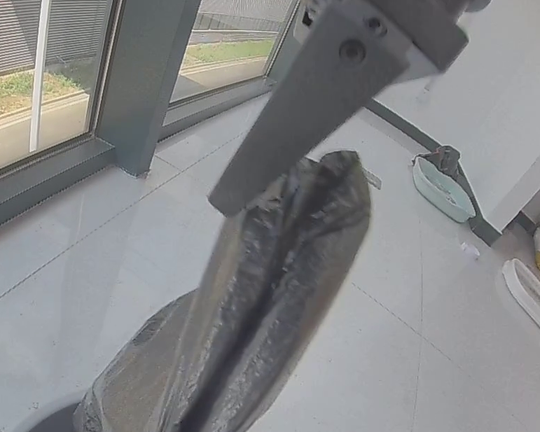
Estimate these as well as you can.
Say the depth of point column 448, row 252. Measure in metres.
1.584 m
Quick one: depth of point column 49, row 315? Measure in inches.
19.6 in
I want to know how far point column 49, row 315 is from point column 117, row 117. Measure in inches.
21.2 in
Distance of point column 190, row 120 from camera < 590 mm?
no
